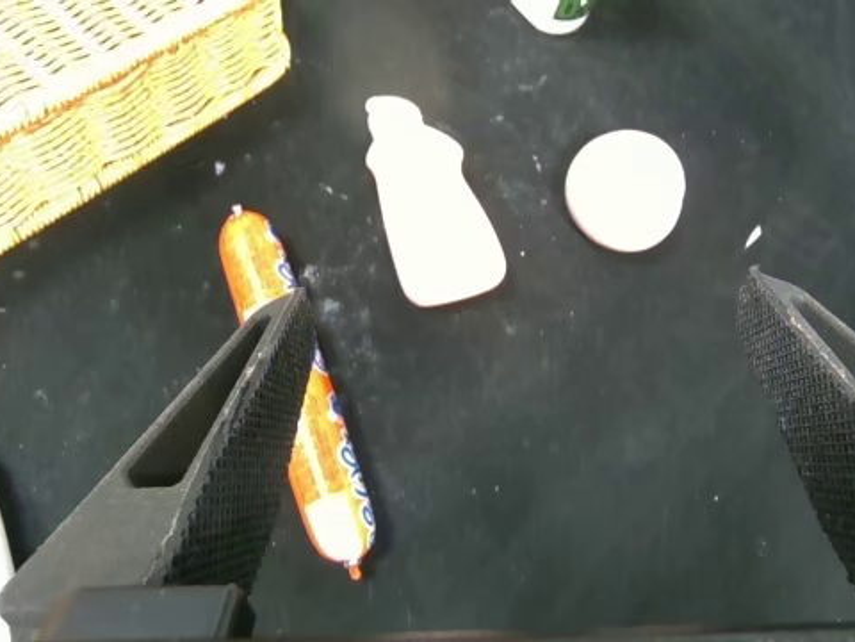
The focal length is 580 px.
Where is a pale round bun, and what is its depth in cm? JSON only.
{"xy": [626, 184], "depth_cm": 31.8}
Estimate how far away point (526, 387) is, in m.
0.297
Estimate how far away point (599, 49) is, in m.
0.390
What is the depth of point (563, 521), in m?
0.279
